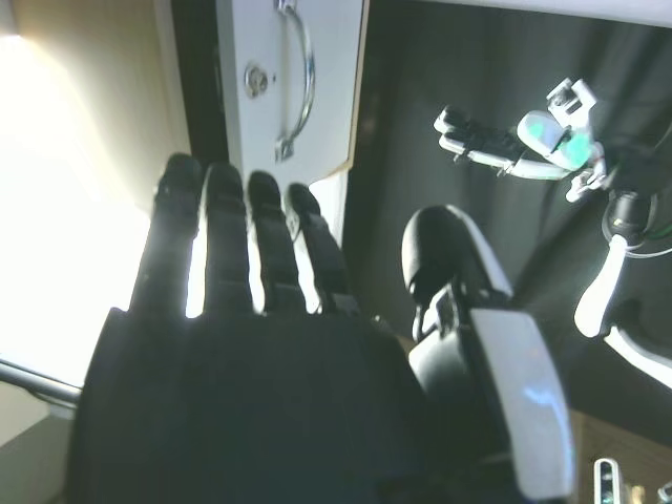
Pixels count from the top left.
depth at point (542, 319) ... 41 inches.
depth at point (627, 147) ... 17 inches.
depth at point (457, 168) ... 36 inches.
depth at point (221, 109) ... 10 inches.
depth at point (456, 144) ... 17 inches.
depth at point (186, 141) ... 10 inches.
